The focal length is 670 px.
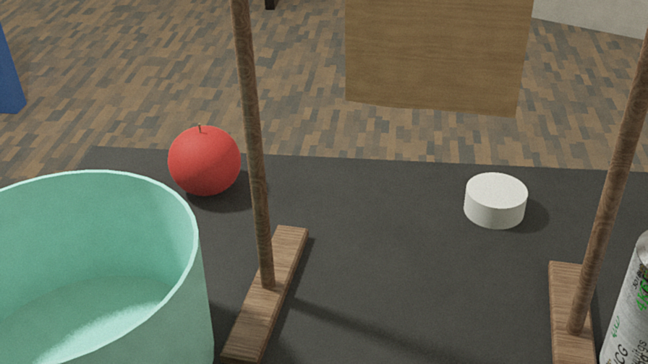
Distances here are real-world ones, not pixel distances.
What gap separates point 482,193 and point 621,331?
20.9 centimetres

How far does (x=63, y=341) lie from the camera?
0.540 metres

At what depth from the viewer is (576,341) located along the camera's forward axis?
51.7 centimetres

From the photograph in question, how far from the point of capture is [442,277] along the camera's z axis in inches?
23.36

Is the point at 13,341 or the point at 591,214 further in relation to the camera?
the point at 591,214

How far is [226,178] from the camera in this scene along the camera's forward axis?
0.672 metres

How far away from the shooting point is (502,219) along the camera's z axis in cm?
63.7

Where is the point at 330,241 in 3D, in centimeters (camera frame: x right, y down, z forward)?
(0.6, 5.6, 63.6)

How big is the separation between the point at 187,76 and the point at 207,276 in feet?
6.841

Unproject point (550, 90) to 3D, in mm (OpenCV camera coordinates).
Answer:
(817, -330, 2425)

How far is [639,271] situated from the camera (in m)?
0.437

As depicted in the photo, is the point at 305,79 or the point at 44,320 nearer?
the point at 44,320

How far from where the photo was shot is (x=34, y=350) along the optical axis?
0.533 m

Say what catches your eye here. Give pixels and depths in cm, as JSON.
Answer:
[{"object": "cap", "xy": [495, 201], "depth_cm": 63.8}]

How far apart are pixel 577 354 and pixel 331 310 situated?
0.195 metres

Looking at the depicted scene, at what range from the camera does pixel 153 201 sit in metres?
0.536

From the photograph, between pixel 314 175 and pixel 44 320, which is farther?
pixel 314 175

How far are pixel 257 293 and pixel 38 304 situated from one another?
0.188 m
